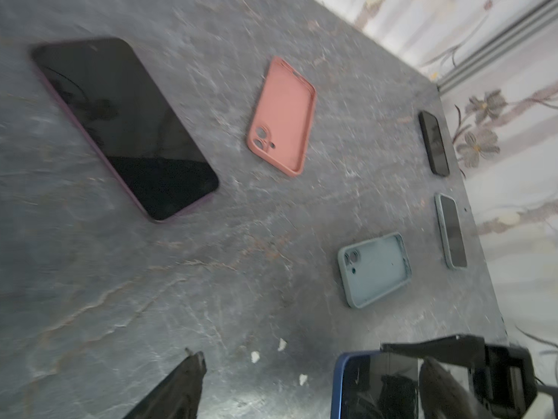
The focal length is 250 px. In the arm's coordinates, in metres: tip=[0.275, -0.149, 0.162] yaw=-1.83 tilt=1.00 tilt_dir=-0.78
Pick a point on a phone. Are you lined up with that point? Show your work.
Phone: at (371, 400)
Where the gripper would land, going straight down: (194, 345)
Error right in the picture ≈ 0.110 m
Error up in the picture ≈ -0.037 m
Picture right, in the arm's axes = (cos(yaw), sin(yaw)) = (cos(-1.83), sin(-1.83)) = (-0.256, -0.967)
Picture up, in the arm's axes = (-sin(yaw), cos(yaw)) = (0.967, -0.256)
Move = error right × picture right + error up × picture up = 0.110 × (-0.256, -0.967) + (-0.037) × (0.967, -0.256) = (-0.064, -0.097) m
Goal = tip + move = (0.275, -0.149) + (-0.064, -0.097) = (0.211, -0.246) m
Distance to move = √((-0.064)² + (-0.097)²) = 0.116 m
Lined up (within 0.02 m)? 0.116 ≥ 0.02, so no
